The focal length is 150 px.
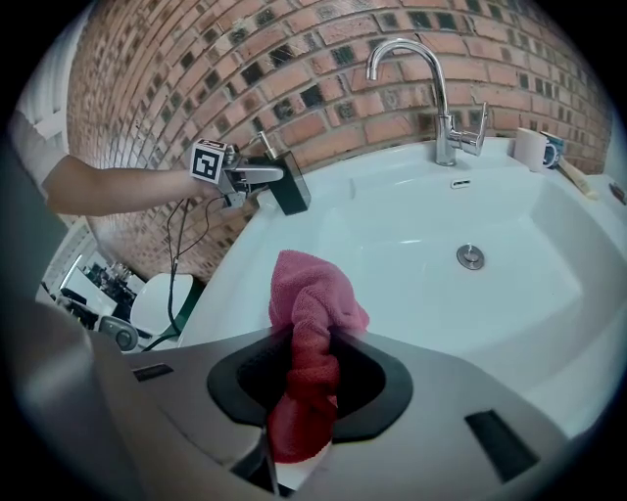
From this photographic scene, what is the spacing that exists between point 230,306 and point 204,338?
0.068 metres

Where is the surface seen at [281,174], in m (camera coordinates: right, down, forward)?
(-0.060, -0.153, 0.277)

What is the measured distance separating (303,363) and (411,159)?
435mm

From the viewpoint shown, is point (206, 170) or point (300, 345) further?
point (206, 170)

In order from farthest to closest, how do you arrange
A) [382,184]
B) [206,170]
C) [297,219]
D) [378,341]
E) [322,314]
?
[297,219], [382,184], [206,170], [322,314], [378,341]

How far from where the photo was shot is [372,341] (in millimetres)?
74

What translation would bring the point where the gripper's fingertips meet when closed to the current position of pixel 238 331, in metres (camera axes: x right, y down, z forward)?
(-0.100, 0.066, 0.083)

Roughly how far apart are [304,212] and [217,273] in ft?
0.800

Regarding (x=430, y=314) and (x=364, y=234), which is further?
(x=364, y=234)

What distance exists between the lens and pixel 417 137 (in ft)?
0.883

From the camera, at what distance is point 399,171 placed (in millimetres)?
290

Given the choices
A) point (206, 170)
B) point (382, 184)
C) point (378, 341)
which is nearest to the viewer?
point (378, 341)

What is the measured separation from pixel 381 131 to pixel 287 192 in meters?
0.275

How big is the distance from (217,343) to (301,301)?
0.192 feet

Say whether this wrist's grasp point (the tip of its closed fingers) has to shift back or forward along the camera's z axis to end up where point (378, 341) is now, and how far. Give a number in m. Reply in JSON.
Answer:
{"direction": "back", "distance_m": 0.035}

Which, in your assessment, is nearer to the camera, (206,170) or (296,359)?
(296,359)

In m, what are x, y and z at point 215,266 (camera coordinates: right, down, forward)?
(-0.667, 0.112, 0.921)

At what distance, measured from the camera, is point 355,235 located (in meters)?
0.317

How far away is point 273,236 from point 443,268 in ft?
1.188

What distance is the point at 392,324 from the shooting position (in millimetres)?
219

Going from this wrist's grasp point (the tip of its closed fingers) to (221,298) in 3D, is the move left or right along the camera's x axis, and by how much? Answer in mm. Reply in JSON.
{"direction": "left", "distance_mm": 155}

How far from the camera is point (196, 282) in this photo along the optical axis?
1.019 m

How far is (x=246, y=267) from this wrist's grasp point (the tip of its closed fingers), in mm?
223

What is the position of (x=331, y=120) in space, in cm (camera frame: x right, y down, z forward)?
(4.8, -30.8, 28.5)

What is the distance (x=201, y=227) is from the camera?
0.641 metres

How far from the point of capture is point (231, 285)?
25.9cm

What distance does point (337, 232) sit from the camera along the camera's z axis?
0.303 m
